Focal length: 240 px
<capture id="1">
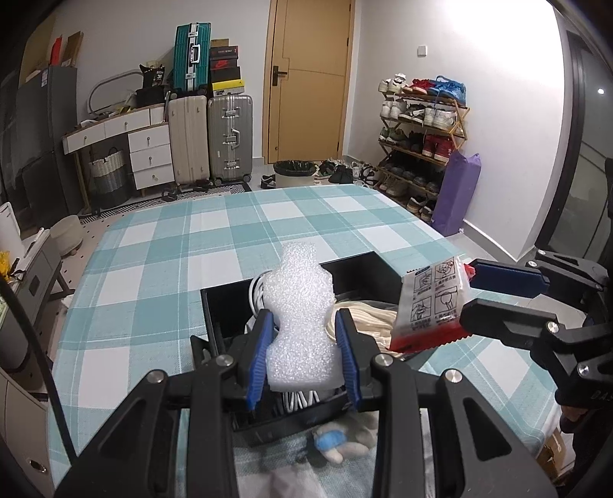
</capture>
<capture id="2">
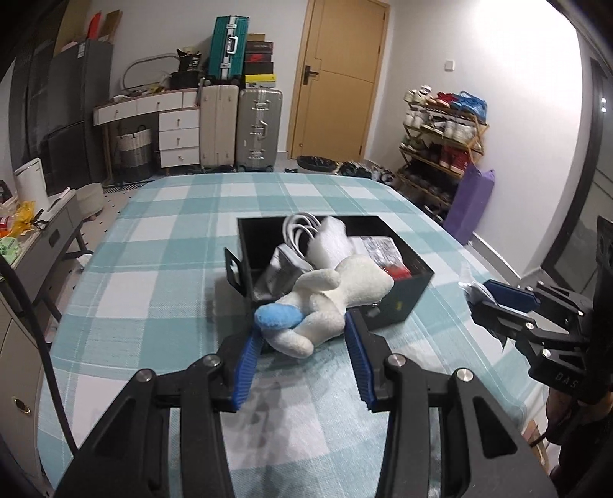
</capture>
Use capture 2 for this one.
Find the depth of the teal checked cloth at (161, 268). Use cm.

25.8 centimeters from the camera.

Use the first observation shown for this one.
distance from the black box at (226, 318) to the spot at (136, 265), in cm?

They're about 21.7 centimeters apart.

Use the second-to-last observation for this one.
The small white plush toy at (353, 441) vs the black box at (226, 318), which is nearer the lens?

That's the small white plush toy.

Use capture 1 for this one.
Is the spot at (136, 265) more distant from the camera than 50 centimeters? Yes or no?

No

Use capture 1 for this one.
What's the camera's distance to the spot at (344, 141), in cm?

About 245.6 centimeters.

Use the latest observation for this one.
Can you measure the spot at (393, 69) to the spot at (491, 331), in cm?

Looks like 272.9 centimeters.

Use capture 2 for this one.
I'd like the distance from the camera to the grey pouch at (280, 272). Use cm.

I'd say 21.4 centimeters.

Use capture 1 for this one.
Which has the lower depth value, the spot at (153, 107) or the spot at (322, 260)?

Looks like the spot at (322, 260).

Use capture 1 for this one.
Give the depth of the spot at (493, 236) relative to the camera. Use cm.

I'd estimate 116.5 centimeters.

